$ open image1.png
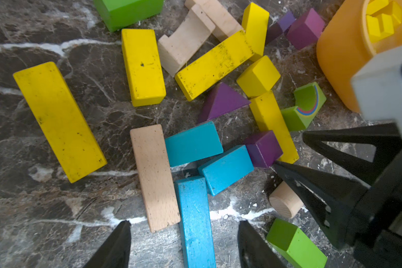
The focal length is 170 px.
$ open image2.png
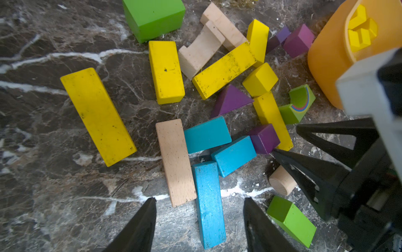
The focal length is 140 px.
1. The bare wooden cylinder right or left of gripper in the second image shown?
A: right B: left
A: right
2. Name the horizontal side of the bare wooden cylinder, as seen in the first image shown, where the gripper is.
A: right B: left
B: left
